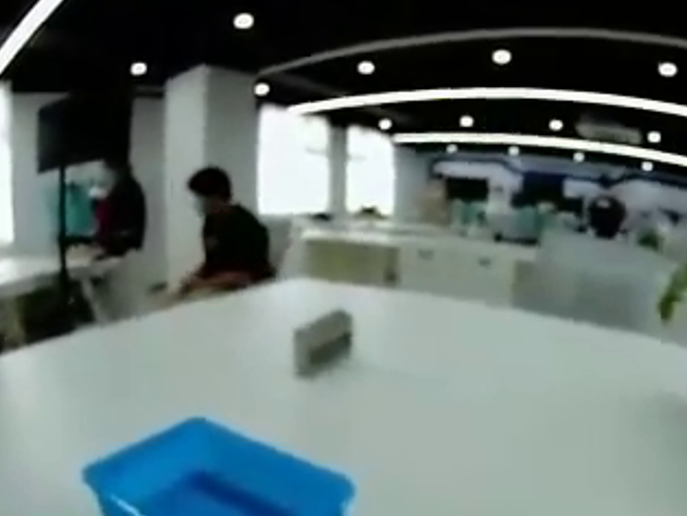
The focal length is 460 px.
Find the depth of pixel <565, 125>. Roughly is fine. The camera is 484 cm from pixel <565, 125>.
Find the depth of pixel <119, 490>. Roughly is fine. The camera is 29 cm from pixel <119, 490>.
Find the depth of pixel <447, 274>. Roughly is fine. The camera is 278 cm from pixel <447, 274>.
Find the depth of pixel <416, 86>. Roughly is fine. The camera is 505 cm from pixel <416, 86>.
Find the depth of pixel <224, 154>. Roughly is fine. The camera is 402 cm from pixel <224, 154>.
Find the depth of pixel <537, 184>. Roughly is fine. The camera is 503 cm from pixel <537, 184>.
